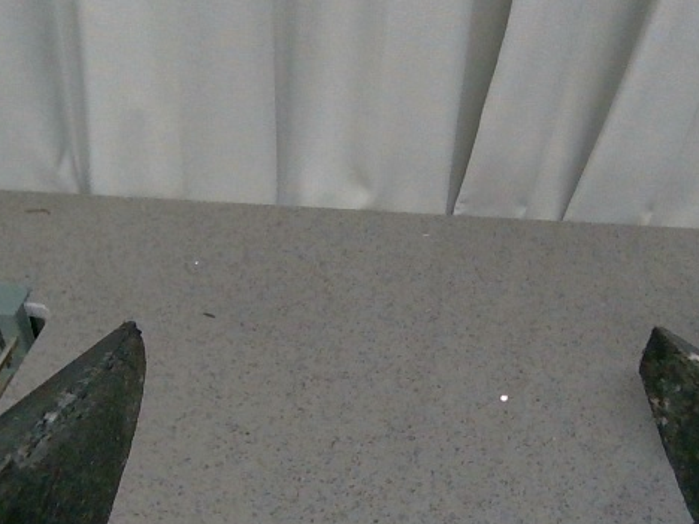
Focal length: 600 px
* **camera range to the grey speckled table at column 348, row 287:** 56 cm
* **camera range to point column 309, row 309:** 53 cm
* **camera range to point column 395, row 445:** 42 cm
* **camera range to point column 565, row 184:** 67 cm
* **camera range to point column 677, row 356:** 9 cm
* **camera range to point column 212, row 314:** 51 cm
